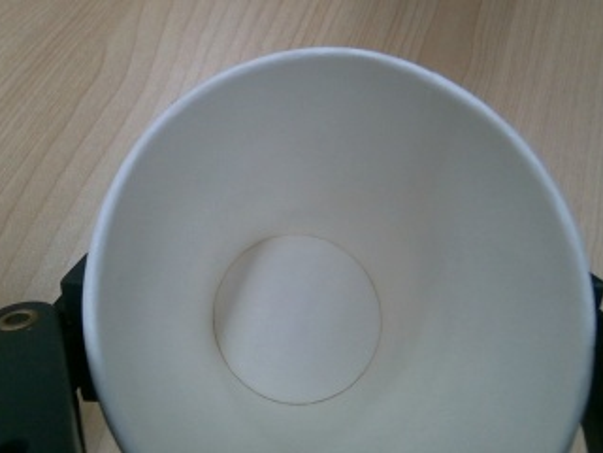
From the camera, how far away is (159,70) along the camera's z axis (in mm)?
157

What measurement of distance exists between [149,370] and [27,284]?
81 mm

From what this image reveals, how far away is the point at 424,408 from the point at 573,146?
15.1 centimetres

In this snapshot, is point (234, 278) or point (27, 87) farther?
point (27, 87)

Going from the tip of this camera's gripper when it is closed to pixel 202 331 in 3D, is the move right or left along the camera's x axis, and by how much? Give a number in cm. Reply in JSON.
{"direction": "left", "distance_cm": 2.6}

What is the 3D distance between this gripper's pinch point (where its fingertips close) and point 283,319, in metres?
0.029

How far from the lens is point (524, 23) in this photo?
0.658ft

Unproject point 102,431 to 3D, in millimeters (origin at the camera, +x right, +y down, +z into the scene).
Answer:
(-51, 53, 101)

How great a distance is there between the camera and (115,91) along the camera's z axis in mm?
151

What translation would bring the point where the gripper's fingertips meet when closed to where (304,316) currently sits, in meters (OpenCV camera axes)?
(0.001, 0.025, 0.013)

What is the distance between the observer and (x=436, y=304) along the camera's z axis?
94mm

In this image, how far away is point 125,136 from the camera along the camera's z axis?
0.480 ft

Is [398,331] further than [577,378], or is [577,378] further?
[398,331]

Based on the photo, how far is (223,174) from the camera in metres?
0.088

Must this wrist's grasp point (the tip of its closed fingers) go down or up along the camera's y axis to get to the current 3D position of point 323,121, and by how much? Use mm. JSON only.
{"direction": "up", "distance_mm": 24}

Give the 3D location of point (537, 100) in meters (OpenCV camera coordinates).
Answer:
(0.103, -0.055, 0.188)

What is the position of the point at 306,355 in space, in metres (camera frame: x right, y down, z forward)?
(0.001, 0.039, 0.123)

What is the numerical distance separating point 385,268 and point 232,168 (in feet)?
0.172

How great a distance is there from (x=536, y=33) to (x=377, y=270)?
0.515ft

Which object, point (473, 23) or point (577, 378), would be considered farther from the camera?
point (473, 23)

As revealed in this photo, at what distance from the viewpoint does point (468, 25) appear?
0.194 m

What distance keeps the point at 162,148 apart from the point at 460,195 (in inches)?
2.30

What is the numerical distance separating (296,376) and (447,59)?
149 millimetres

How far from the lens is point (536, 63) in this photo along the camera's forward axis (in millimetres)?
194

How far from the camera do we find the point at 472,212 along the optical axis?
83 millimetres

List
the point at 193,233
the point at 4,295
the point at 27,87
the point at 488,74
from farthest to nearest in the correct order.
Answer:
the point at 488,74
the point at 27,87
the point at 4,295
the point at 193,233

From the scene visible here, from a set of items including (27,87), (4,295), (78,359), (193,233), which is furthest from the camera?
(27,87)
